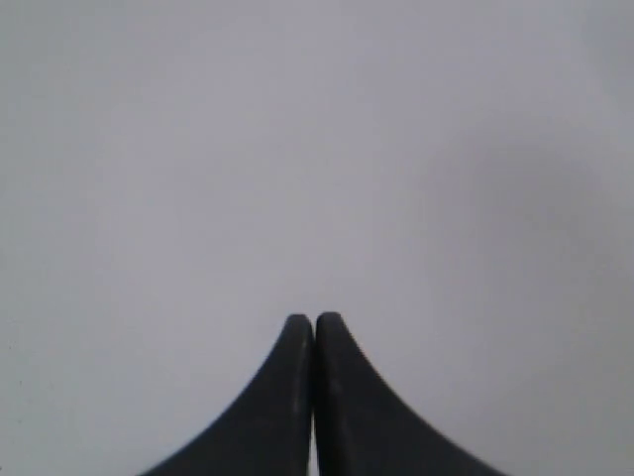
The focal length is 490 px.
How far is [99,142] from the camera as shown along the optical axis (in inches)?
25.45

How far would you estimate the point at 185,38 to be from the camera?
0.63 meters

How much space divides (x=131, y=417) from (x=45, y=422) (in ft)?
0.40

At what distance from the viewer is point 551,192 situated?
0.58 m

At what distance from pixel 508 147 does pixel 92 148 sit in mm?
527

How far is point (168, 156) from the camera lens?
63.5cm

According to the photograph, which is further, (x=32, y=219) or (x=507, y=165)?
(x=32, y=219)

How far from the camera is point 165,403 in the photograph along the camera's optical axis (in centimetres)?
63.6

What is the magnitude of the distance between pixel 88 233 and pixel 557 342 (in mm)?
601

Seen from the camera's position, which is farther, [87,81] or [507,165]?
[87,81]

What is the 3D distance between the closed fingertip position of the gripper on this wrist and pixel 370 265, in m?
0.49

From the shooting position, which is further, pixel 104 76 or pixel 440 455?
pixel 104 76

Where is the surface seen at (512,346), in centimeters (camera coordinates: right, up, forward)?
(23.5, -15.4, 58.6)

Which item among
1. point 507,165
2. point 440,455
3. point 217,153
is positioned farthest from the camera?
point 217,153

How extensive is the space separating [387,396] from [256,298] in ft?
1.83

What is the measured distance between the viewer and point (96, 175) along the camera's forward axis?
647 mm

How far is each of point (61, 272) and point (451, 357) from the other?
51.3 centimetres

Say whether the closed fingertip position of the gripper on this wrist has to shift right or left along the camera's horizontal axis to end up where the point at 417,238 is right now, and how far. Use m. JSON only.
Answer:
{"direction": "right", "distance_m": 0.126}

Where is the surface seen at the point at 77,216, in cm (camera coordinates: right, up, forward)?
(-31.4, 0.1, 65.0)

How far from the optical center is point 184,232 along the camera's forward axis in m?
0.63

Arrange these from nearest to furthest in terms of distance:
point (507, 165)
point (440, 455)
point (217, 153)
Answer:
point (440, 455) → point (507, 165) → point (217, 153)

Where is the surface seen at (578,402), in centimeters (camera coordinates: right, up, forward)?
(30.7, -21.6, 57.7)

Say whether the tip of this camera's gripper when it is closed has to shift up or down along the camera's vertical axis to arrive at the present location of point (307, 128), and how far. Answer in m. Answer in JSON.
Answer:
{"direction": "up", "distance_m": 0.143}

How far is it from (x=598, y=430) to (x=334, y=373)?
0.63 meters

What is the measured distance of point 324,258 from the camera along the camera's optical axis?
2.011 ft

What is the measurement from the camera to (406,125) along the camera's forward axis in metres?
0.60

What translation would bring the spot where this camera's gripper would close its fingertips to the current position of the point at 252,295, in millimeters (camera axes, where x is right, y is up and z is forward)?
(-81, -68, 504)
